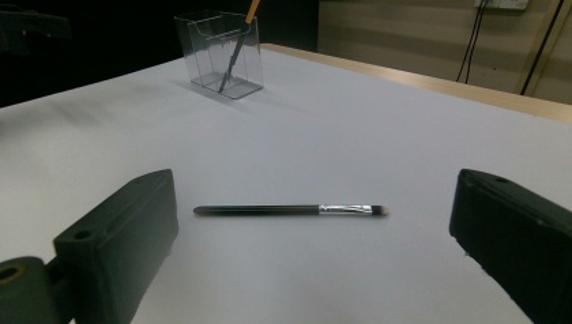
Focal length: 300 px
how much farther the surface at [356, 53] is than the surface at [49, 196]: 1333 mm
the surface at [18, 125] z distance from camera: 409 mm
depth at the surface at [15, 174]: 310 mm
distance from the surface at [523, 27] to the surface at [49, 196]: 1526 mm
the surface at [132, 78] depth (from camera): 533 mm
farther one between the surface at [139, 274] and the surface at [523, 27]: The surface at [523, 27]
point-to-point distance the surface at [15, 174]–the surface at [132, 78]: 278 mm
